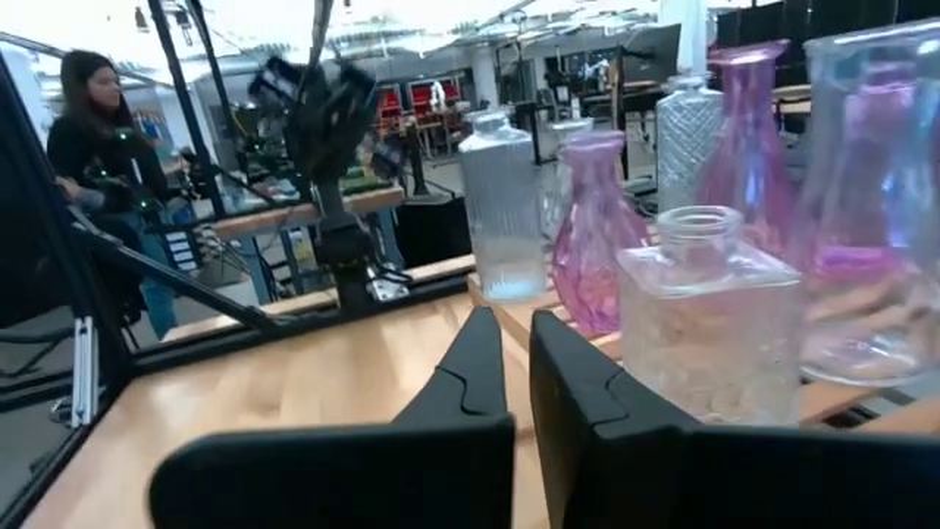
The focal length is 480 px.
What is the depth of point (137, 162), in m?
1.954
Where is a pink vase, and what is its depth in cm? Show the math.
Location: (602, 229)
Opposite edges: (593, 331), (606, 132)
Size in the image = sqrt((606 - 593)^2 + (331 - 132)^2) = 199 px
True size ≈ 11.7 cm
Distance from the camera = focal length * true size / size in the image = 480 * 11.7 / 199 = 28.2 cm
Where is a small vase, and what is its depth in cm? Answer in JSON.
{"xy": [745, 184], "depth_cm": 25.9}
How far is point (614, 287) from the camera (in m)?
0.278
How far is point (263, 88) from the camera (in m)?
0.514
